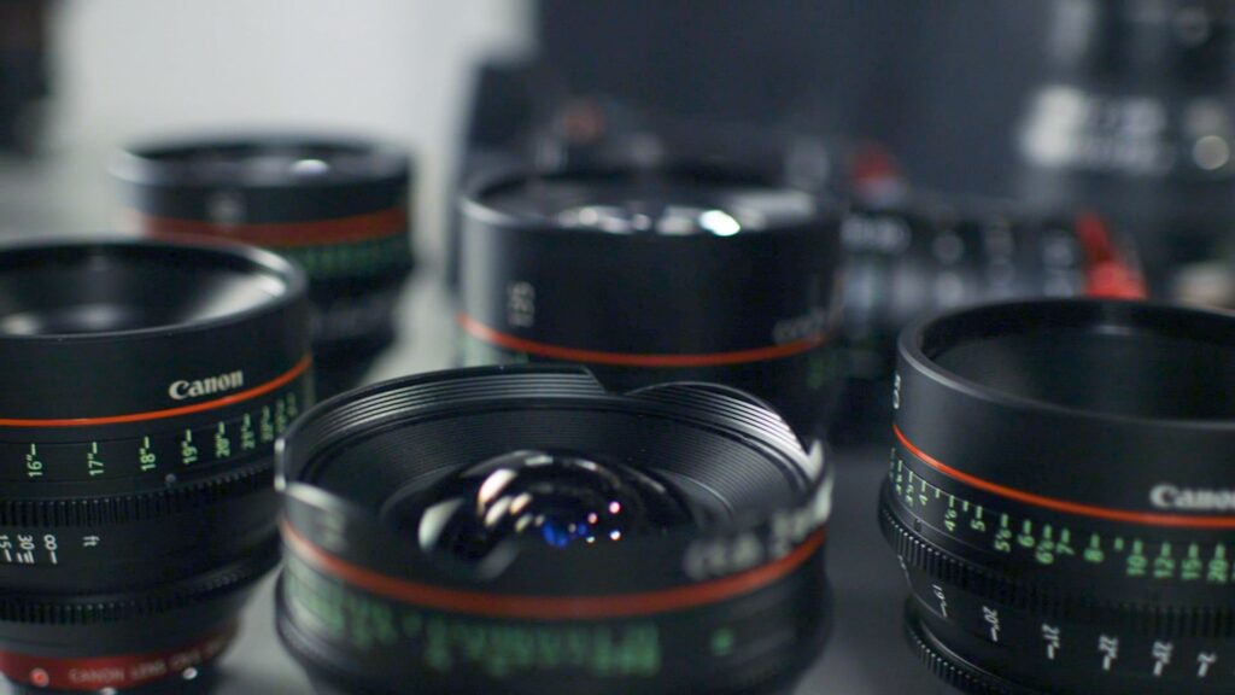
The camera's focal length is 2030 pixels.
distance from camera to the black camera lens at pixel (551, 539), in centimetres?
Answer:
44.7 cm
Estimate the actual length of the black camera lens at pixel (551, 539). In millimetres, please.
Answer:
114 mm
